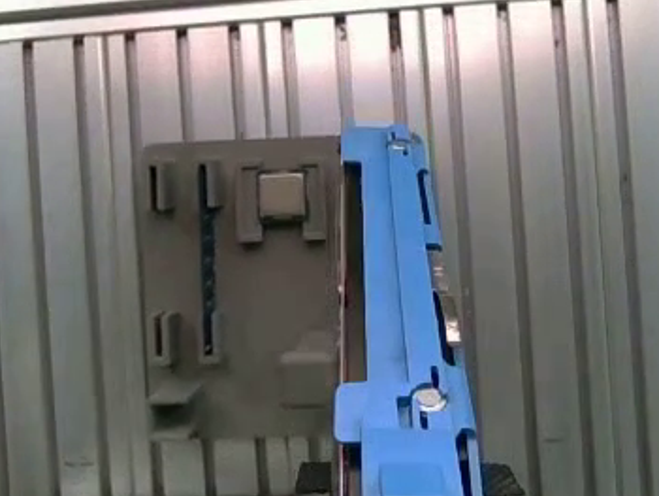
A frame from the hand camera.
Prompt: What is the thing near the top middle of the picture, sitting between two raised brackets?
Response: It is a small, square, silvery piece that looks like a chip.

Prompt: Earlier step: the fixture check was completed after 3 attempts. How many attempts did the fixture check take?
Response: The fixture check took 3 attempts.

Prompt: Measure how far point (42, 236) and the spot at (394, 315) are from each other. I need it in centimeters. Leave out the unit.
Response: 47.1

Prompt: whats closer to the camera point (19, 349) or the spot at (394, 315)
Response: spot at (394, 315)

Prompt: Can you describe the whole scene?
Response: A grey fixture plate with raised slots and brackets lies on a ribbed metal surface. A long blue part with cutouts and a shiny round fastener stands in front of its right side, with dark pads on either side at the bottom edge. A small square silvery piece sits in a holder on the plate.

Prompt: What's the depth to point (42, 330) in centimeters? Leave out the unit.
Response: 57.6

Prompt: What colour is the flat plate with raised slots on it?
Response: Dark grey.

